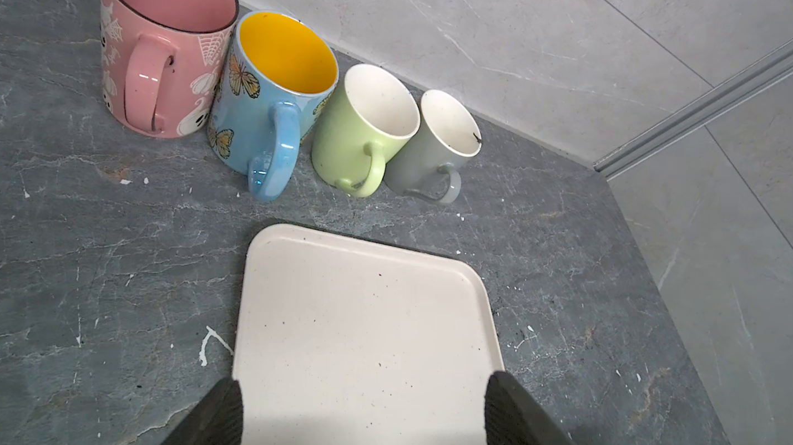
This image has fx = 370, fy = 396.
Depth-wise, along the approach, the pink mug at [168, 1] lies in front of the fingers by 267 mm.
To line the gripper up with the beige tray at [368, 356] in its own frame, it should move 4 mm to the right and 180 mm down.
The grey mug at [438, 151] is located 298 mm from the end effector's fingertips.
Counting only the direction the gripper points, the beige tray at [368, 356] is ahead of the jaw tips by 167 mm.
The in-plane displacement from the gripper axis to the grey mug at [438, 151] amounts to 76 mm to the right and 47 mm down.
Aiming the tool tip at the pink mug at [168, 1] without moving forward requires 153 mm to the left and 80 mm up.
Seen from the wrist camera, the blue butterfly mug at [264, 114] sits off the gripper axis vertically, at 8 mm up.
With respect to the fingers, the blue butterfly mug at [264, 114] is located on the left.
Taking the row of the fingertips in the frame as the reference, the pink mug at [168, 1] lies above it.
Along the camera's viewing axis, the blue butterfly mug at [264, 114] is 284 mm out.
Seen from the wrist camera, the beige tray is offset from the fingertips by 4 mm to the right.
